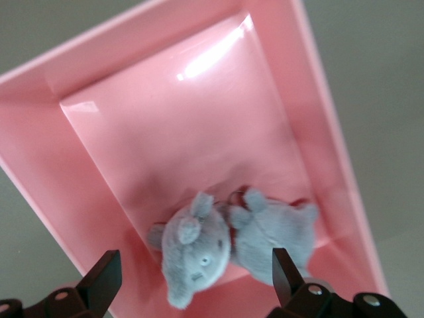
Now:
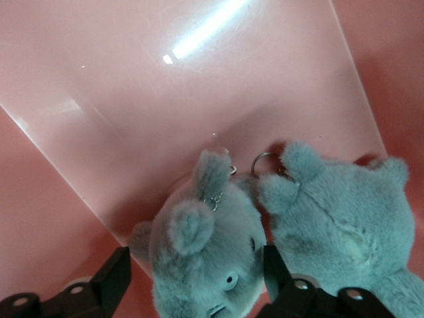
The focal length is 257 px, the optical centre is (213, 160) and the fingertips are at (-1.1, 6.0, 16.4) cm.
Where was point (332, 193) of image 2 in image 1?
[268, 220]
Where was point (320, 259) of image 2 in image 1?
[257, 257]
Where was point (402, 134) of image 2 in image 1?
[321, 191]
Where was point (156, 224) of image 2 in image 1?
[168, 227]
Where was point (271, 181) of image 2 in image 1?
[236, 210]
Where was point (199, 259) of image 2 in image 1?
[191, 247]
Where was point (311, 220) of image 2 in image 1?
[254, 235]
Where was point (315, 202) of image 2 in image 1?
[257, 225]
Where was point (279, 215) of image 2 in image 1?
[239, 230]
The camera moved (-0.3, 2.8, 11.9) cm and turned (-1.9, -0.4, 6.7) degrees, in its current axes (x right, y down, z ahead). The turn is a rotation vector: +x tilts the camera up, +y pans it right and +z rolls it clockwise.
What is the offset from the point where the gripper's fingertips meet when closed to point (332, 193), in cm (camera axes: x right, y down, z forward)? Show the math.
In image 1: (268, 220)
Lens distortion: small
Without the rotation = (268, 220) rotated by (1.9, 0.4, -6.7) degrees = (276, 204)
Shift in x = 276 - 332 = -56 px
Pixels from centre = 276 - 213 = 63 px
Depth = (focal length * move right - pixels from centre * move ahead) / shift = (257 * (-0.3) - 63 * 11.9) / (-56) = (-77.1 - 749.7) / (-56) = -826.8 / (-56) = 14.8 cm
Right of the camera = (x - centre x) * depth / focal length = (332 - 213) * 14.8 / 257 = 6.9 cm
Down from the camera = (y - centre y) * depth / focal length = (193 - 160) * 14.8 / 257 = 1.9 cm
From the fingertips = (right, down, depth) - fingertips = (6.9, 1.9, 14.8) - (-1.1, 6.0, 16.4) = (8.0, -4.1, -1.6) cm
Between the fingers? no
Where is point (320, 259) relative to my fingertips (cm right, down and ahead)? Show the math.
In image 1: (257, 257)
Lens distortion: small
Without the rotation = (257, 257) rotated by (1.9, 0.4, -6.7) degrees = (269, 242)
Shift in x = 269 - 320 = -51 px
Pixels from centre = 269 - 213 = 56 px
Depth = (focal length * move right - pixels from centre * move ahead) / shift = (257 * (-0.3) - 56 * 11.9) / (-51) = (-77.1 - 666.4) / (-51) = -743.5 / (-51) = 14.6 cm
Right of the camera = (x - centre x) * depth / focal length = (320 - 213) * 14.6 / 257 = 6.1 cm
Down from the camera = (y - centre y) * depth / focal length = (259 - 160) * 14.6 / 257 = 5.6 cm
From the fingertips = (right, down, depth) - fingertips = (6.1, 5.6, 14.6) - (-1.1, 6.0, 16.4) = (7.2, -0.4, -1.8) cm
Between the fingers? no
